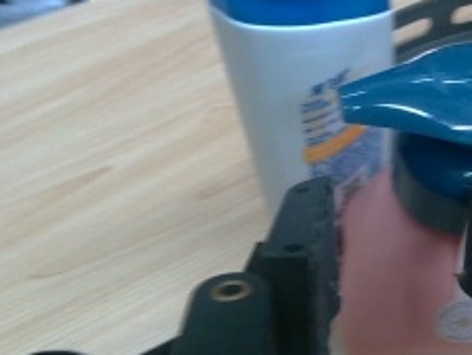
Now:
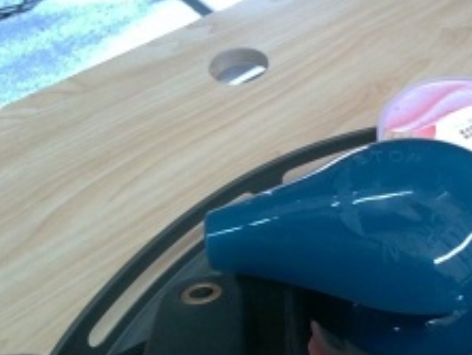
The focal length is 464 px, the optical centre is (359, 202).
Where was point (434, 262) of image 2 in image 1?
moved
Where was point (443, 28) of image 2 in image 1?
out of view
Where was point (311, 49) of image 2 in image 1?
out of view
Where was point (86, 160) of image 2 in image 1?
hidden
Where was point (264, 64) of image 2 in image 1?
out of view
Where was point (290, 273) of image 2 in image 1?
on the gripper
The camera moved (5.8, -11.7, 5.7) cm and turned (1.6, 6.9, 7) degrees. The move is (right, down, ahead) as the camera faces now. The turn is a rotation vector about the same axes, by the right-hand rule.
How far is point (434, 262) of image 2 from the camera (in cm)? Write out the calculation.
Match in image 1: it moved, so can't triangulate
Depth ≈ 6.9 cm
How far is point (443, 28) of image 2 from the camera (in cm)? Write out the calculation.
Match in image 1: out of view, so can't triangulate
Depth ≈ 42.8 cm
